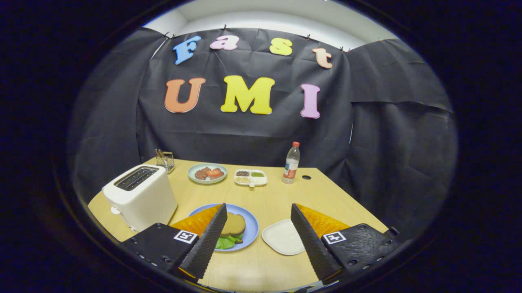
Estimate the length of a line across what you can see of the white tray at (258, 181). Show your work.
Actual span ≈ 16.1 cm
Edge pixels: (234, 177), (267, 178)
Apparent span = √((267 - 234)² + (178 - 177)²) = 33 px
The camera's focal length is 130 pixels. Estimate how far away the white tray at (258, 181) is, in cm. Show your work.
Distance from the camera = focal length × actual span / apparent span = 130 × 16.1 / 33 = 63.4 cm
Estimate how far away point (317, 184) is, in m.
0.63
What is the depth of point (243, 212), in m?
0.34
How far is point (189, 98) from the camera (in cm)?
75.4
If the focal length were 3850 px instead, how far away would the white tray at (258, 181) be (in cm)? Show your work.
Distance from the camera = focal length × actual span / apparent span = 3850 × 16.1 / 33 = 1878.3 cm
